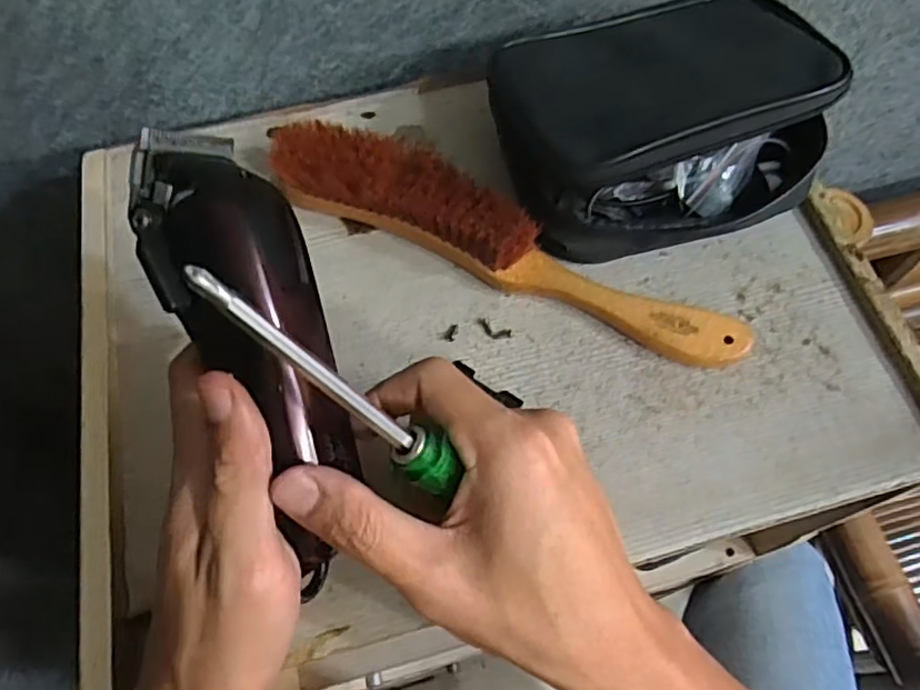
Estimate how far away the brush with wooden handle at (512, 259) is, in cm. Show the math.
Edge pixels: (271, 139), (754, 337)
Actual size: about 27.3 cm
Apparent size = sqrt((754 - 271)^2 + (337 - 139)^2) = 522 px
Focal length: about 690 px
Distance from the camera = focal length * actual size / apparent size = 690 * 27.3 / 522 = 36.1 cm
